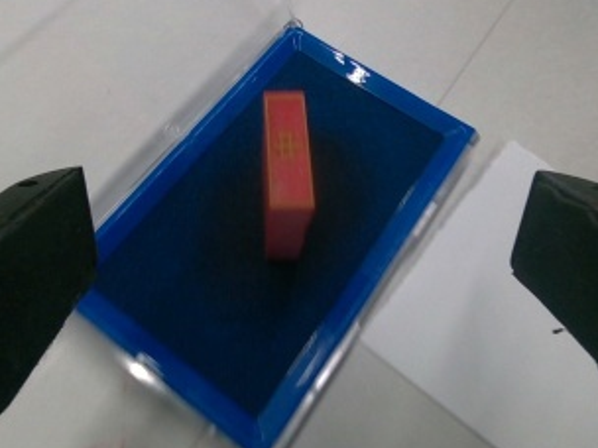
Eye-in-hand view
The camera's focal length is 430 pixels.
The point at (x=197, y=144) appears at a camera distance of 14.8 cm.
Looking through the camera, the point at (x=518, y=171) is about 17.2 cm away.
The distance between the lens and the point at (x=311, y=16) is 19.5 cm.
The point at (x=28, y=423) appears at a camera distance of 12.6 cm.
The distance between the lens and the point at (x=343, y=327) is 13.0 cm.
